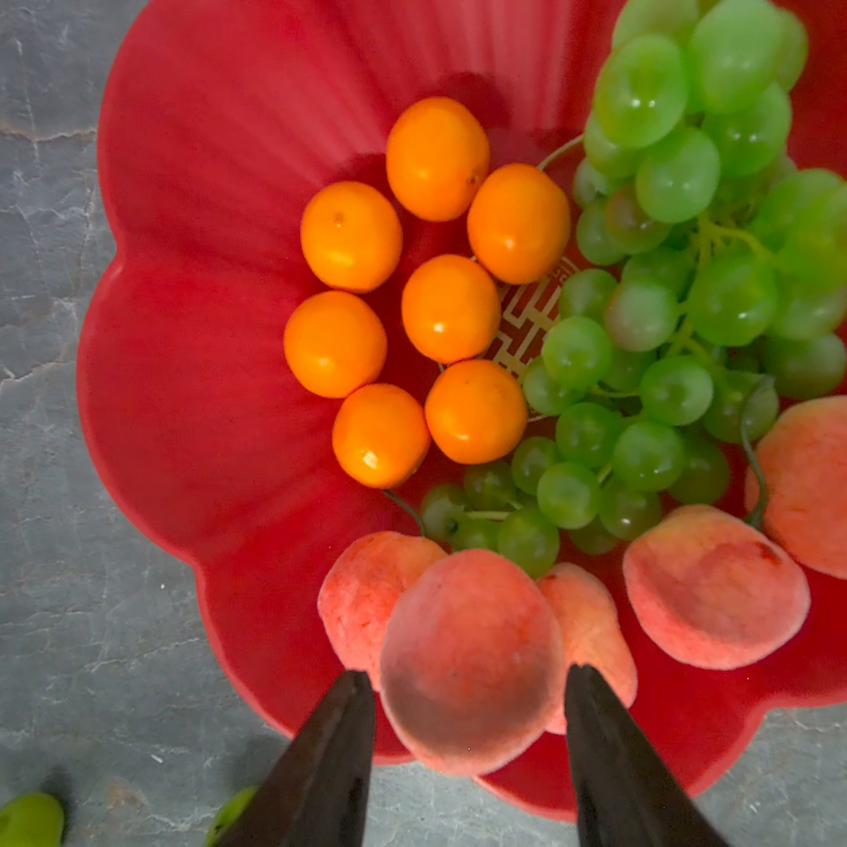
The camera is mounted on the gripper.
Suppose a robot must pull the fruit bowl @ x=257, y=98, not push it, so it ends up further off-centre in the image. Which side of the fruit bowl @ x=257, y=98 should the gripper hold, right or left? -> left
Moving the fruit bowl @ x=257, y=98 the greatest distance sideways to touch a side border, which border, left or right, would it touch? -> right
